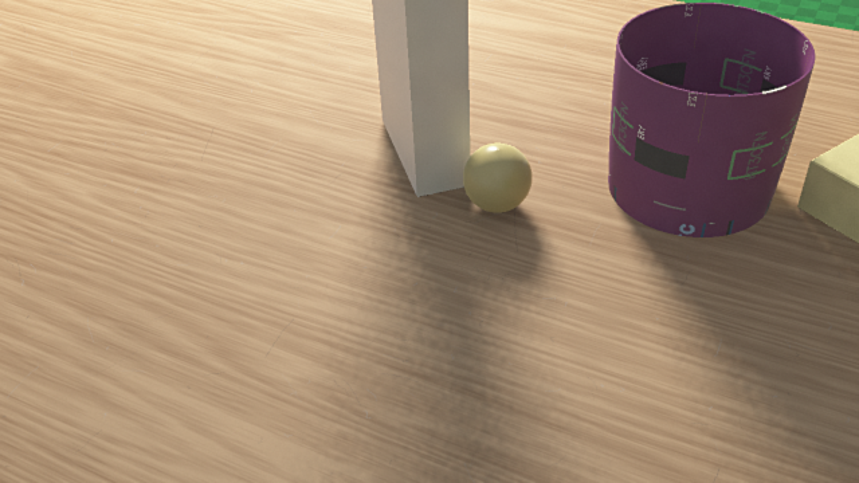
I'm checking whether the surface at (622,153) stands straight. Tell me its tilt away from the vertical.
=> 3°
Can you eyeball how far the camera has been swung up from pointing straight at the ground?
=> 49°
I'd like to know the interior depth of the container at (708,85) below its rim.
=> 8.8 centimeters
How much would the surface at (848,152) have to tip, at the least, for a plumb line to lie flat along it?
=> 90°
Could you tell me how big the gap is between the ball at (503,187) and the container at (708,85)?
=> 4.7 centimeters
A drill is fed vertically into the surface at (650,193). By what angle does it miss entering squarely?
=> 87°
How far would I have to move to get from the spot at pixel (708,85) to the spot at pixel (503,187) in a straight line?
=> 14.9 centimeters
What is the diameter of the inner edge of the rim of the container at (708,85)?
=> 9.9 centimeters
